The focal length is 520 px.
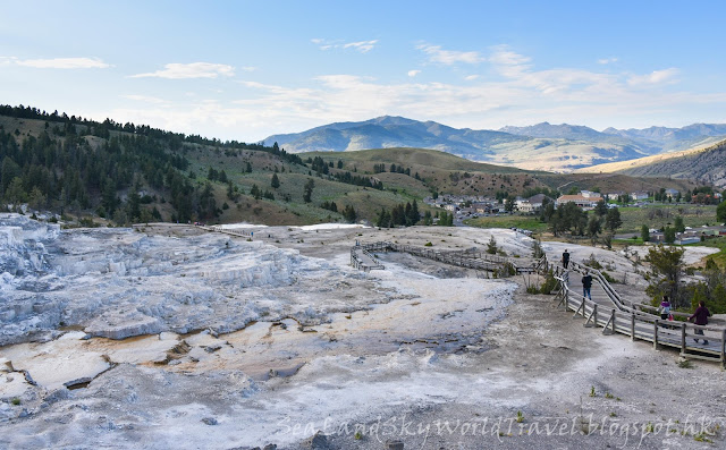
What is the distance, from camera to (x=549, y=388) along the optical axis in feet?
49.8

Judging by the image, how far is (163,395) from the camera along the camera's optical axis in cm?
1470

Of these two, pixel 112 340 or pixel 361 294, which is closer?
pixel 112 340

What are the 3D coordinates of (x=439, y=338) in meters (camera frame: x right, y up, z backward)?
(3.19, -4.73, -21.72)

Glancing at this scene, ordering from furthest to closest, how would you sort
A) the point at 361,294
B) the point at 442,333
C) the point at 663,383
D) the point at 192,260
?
the point at 192,260
the point at 361,294
the point at 442,333
the point at 663,383

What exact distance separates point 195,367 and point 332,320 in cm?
820

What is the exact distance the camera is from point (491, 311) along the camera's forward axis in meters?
26.1

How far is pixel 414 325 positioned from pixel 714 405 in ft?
40.7

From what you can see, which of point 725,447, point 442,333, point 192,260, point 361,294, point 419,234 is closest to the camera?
point 725,447

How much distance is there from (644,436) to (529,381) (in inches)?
164

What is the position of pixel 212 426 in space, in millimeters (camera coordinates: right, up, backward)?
(-3606, -4845, -12492)

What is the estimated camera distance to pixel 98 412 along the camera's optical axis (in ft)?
42.2

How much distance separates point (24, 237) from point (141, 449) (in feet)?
92.2

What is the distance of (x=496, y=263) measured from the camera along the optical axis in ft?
141

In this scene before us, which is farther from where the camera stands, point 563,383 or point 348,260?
point 348,260

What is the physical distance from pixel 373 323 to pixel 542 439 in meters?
13.1

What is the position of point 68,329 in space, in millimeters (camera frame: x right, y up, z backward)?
(-13092, -4641, -23156)

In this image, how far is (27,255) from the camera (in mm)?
30484

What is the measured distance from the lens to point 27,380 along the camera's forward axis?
16453mm

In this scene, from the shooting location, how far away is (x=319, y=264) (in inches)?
1554

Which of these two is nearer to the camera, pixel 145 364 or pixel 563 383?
pixel 563 383

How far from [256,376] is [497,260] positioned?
32.7 meters

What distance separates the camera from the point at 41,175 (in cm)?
7956
